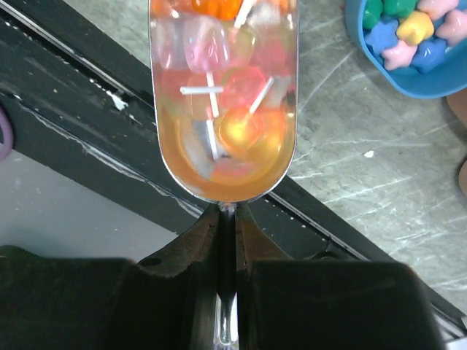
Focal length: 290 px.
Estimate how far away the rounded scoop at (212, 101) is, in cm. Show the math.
Actual span ≈ 5.8 cm
Opposite edges: (155, 101), (295, 101)
Span in the image = 295 − 155 = 140 px
Depth = focal length × actual span / span in the image = 290 × 5.8 / 140 = 12.0 cm
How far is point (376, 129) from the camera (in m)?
0.260
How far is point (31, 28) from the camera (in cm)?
21.8
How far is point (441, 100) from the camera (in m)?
0.241
